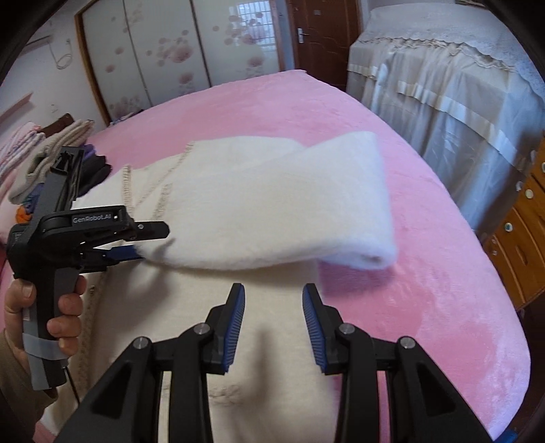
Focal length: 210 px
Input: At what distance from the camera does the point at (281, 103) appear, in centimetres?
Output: 51.2 centimetres.
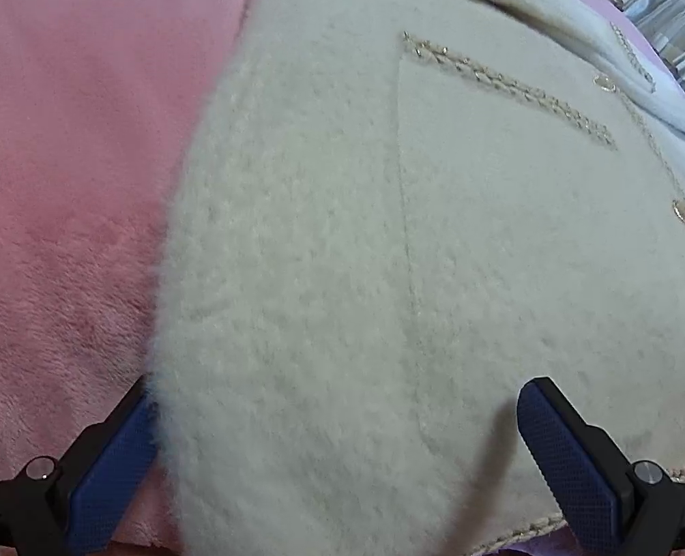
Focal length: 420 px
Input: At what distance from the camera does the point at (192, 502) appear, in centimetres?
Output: 8.5 centimetres.
